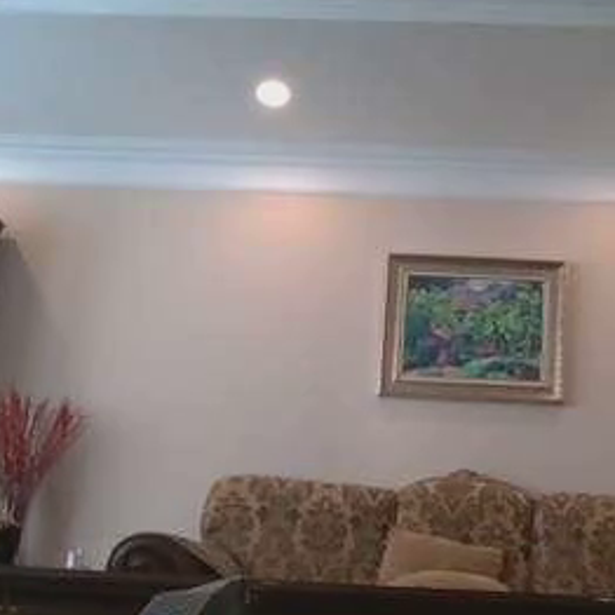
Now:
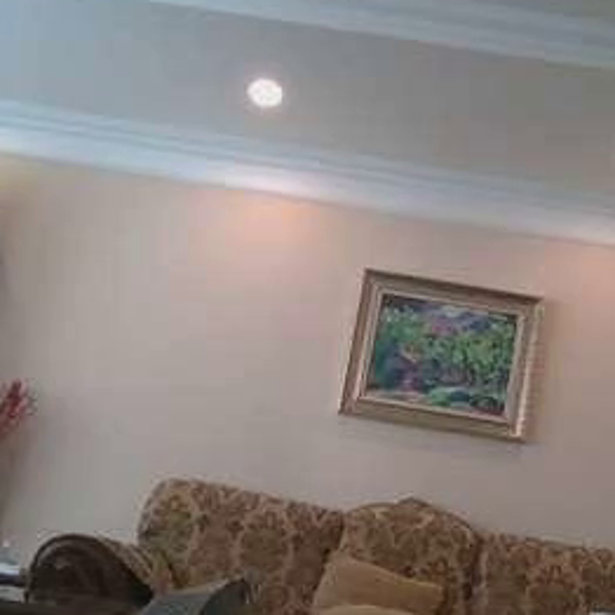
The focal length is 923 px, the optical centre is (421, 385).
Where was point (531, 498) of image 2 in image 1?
[577, 457]
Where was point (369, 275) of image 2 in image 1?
[394, 260]
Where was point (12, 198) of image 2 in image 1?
[40, 226]
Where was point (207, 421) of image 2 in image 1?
[253, 418]
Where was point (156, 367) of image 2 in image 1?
[197, 372]
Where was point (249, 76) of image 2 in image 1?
[256, 78]
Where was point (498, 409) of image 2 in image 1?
[534, 374]
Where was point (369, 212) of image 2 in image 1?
[385, 198]
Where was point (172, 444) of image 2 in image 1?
[222, 445]
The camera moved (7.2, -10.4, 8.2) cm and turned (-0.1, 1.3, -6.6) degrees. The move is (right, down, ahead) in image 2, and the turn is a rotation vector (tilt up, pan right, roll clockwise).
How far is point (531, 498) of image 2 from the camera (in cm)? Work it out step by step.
In image 1: (577, 457)
Lens distortion: small
Corrected for the turn = (577, 457) rotated by (0.1, -1.3, 6.6) degrees = (546, 471)
Parallax in y = 471 - 498 = -27 px
Pixels from centre = 471 - 385 = 86 px
Depth = (focal length * move down - pixels from centre * move ahead) / parallax = (923 * (-10.4) - 86 * 8.2) / (-27) = (-9599.2 - 705.2) / (-27) = -10304.4 / (-27) = 381.6 cm
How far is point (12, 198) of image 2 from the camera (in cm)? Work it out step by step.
In image 1: (40, 226)
Lens distortion: small
Corrected for the turn = (40, 226) rotated by (0.1, -1.3, 6.6) degrees = (36, 178)
Parallax in x = 36 - 12 = 24 px
Pixels from centre = 36 - 421 = -385 px
Depth = (focal length * move right - pixels from centre * move ahead) / parallax = (923 * 7.2 - (-385) * 8.2) / 24 = (6645.6 - (-3157)) / 24 = 9802.6 / 24 = 408.4 cm
